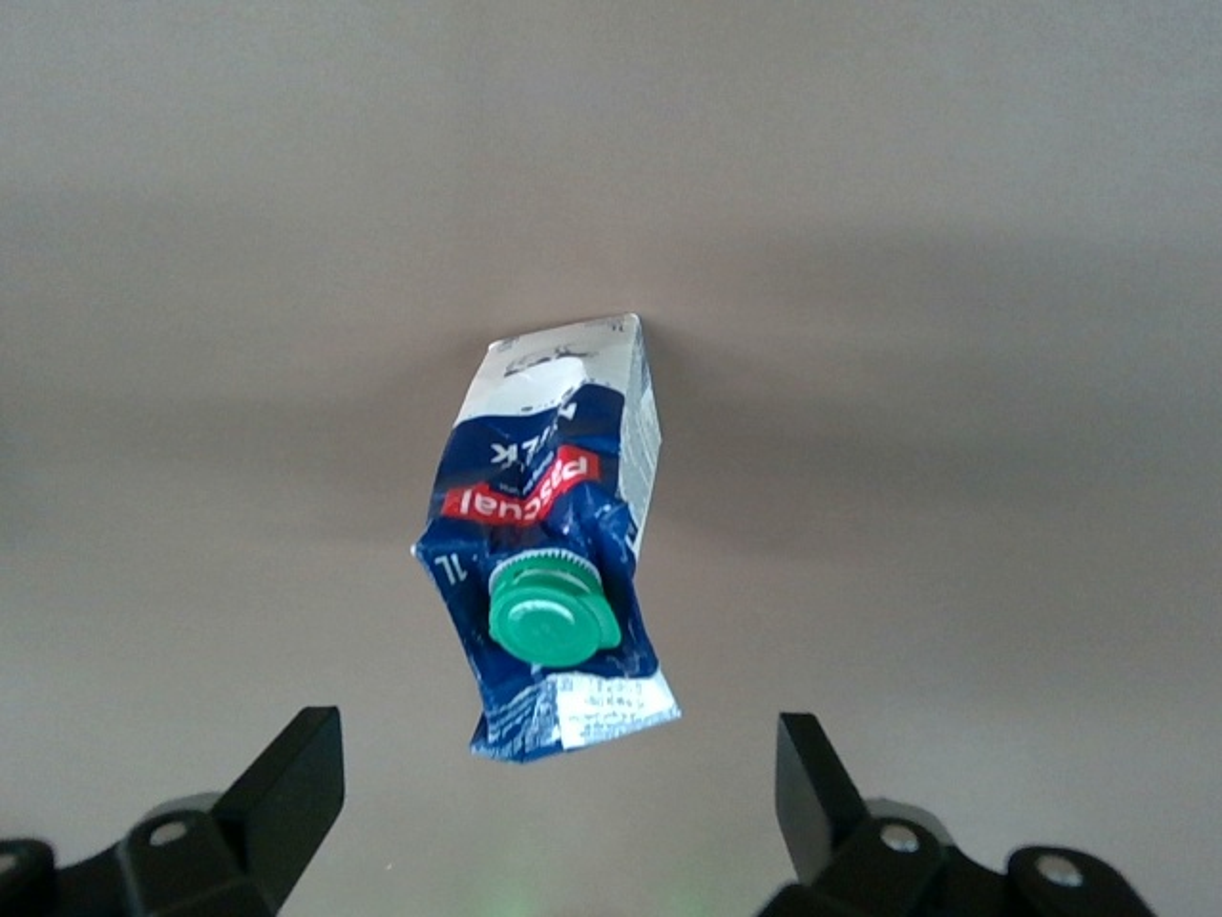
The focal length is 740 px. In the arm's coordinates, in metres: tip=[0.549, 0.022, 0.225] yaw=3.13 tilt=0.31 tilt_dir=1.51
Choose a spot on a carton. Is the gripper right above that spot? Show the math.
Carton: pixel (556, 554)
Where the gripper would land: (574, 639)
Error right in the picture ≈ -0.004 m
Error up in the picture ≈ 0.019 m
Picture right, in the arm's axes = (cos(yaw), sin(yaw)) = (cos(3.13), sin(3.13)) = (-1.000, 0.012)
Picture up, in the arm's axes = (-sin(yaw), cos(yaw)) = (-0.012, -1.000)
Move = error right × picture right + error up × picture up = -0.004 × (-1.000, 0.012) + 0.019 × (-0.012, -1.000) = (0.004, -0.019) m
Target = tip + move = (0.549, 0.022) + (0.004, -0.019) = (0.553, 0.003) m
Distance to move = √(0.004² + (-0.019)²) = 0.019 m
Lined up (within 0.02 m)? 0.019 < 0.02, so yes
